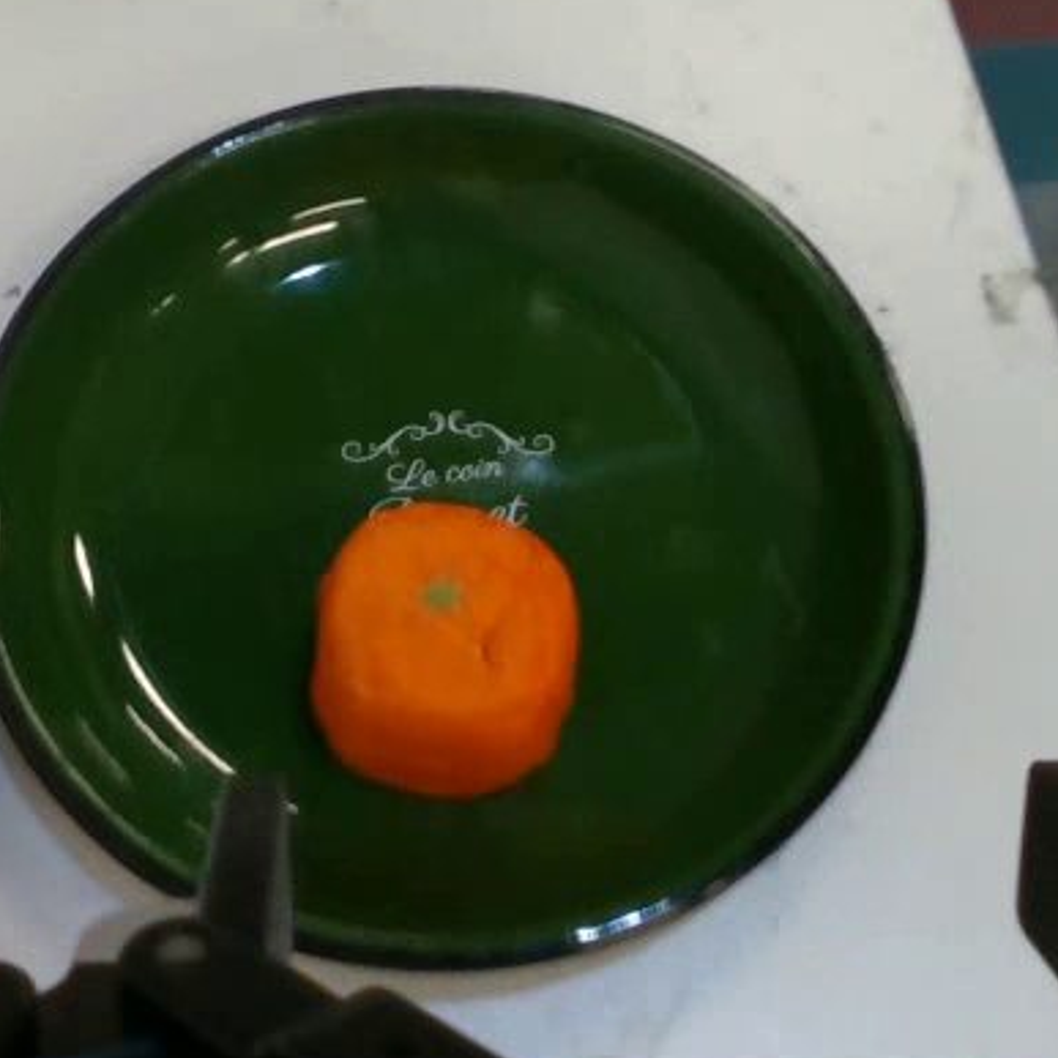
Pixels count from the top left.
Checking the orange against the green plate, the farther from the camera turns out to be the green plate.
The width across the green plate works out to 22.4 centimeters.
